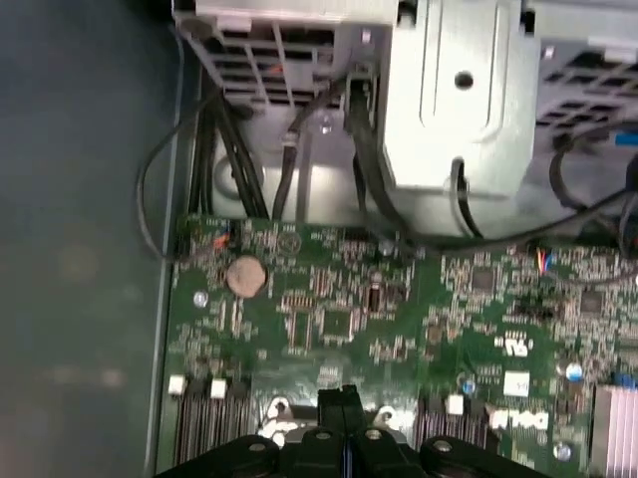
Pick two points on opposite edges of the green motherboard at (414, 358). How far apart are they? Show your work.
Physical span ≈ 23.6 cm
Edges: (166, 342), (616, 372)
Span in pixels = √((616 − 166)² + (372 − 342)²) = 451 px
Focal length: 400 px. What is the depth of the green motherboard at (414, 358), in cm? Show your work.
Depth = focal length × physical span ÷ span in pixels = 400 × 23.6 ÷ 451 = 20.9 cm
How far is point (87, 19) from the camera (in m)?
0.12
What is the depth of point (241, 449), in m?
0.10
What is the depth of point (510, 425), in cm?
20.4
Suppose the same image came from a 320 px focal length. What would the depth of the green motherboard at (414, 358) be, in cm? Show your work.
Depth = focal length × physical span ÷ span in pixels = 320 × 23.6 ÷ 451 = 16.7 cm
